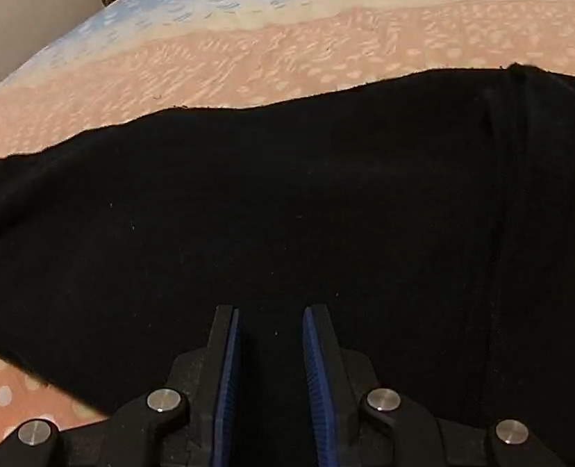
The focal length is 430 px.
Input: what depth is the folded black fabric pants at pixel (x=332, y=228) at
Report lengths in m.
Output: 0.141
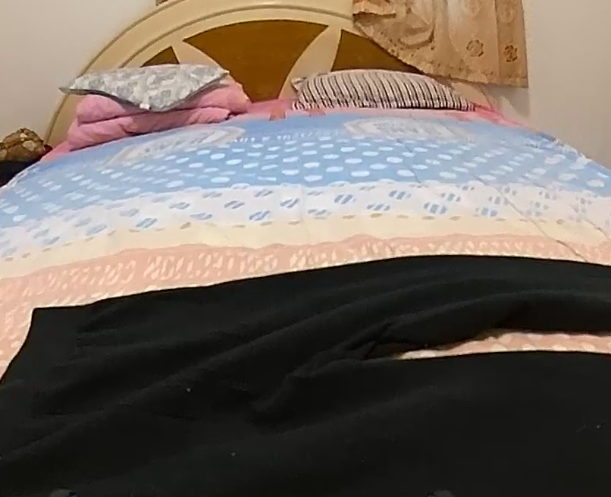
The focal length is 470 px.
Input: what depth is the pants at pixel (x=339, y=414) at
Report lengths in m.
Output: 0.232
